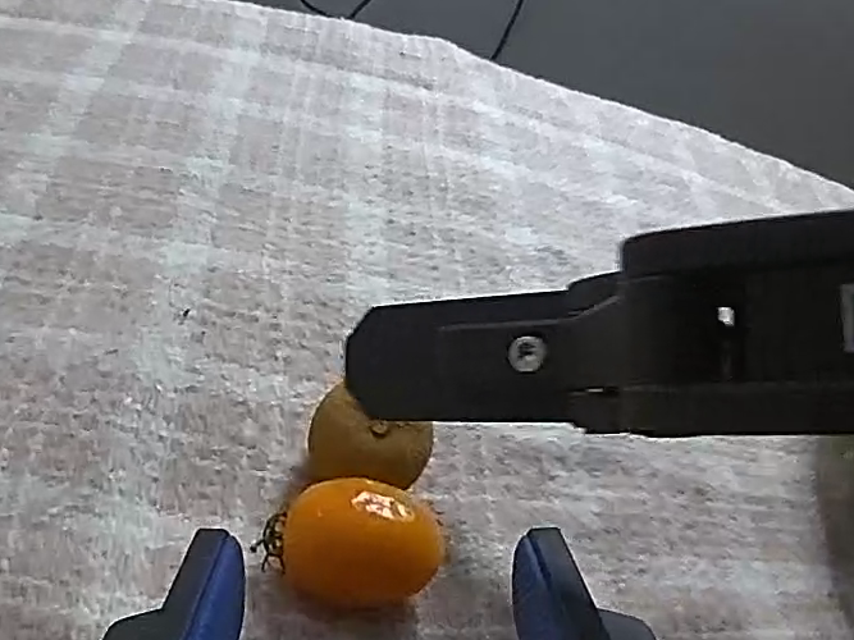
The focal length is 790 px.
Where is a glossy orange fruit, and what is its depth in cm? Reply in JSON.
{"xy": [355, 544], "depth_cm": 13.4}
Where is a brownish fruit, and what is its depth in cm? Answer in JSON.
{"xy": [347, 446], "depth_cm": 15.2}
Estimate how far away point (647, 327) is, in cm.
7.0
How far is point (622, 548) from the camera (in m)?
0.172
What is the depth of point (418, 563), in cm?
13.8
